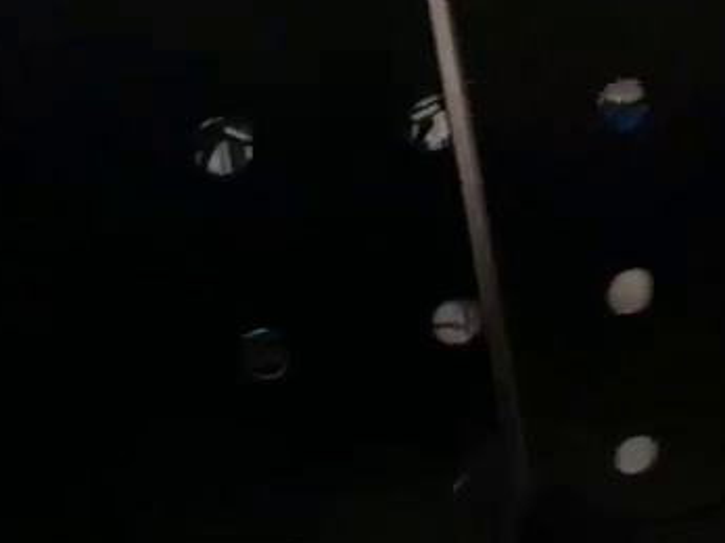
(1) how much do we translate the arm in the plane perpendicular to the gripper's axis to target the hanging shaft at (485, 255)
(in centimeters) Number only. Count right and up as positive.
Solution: (-0.6, +3.4)
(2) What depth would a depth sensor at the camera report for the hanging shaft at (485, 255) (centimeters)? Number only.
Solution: 11.0
